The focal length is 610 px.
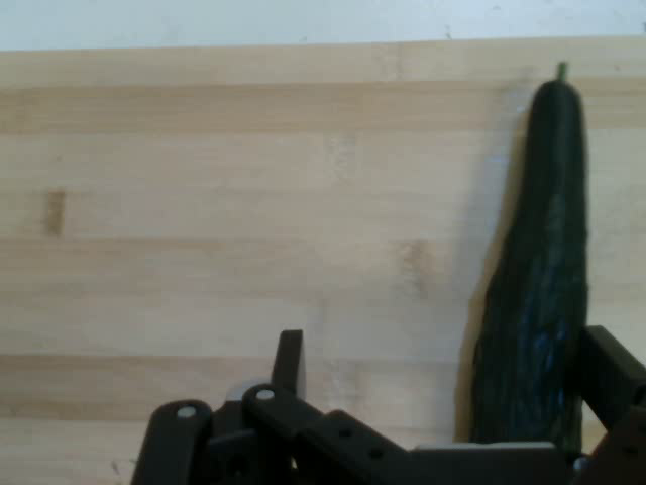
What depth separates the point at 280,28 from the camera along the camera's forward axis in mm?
282

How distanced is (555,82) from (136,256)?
0.590 ft

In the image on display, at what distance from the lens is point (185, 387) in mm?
232

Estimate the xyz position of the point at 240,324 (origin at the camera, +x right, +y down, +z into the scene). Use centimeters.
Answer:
(-3.2, 3.2, 23.8)

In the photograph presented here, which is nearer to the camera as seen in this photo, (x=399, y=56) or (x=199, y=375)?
(x=199, y=375)

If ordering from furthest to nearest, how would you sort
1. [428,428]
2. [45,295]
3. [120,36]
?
1. [120,36]
2. [45,295]
3. [428,428]

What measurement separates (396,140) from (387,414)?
4.37 inches

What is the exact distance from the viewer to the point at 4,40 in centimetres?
29.2

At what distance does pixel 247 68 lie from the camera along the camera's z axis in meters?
0.274

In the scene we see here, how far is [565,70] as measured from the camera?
0.825ft

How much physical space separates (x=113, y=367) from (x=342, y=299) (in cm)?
9.2

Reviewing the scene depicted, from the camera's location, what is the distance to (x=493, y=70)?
0.263 meters

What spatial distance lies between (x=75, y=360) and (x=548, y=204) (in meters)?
0.186

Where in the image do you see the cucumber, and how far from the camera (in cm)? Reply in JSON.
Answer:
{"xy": [539, 304], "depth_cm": 19.9}

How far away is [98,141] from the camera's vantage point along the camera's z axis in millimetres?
268

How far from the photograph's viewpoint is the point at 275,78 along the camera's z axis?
10.67 inches

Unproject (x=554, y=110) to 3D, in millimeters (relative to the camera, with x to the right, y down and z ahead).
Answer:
(87, -50, 232)

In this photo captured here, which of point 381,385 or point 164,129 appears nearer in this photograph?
point 381,385
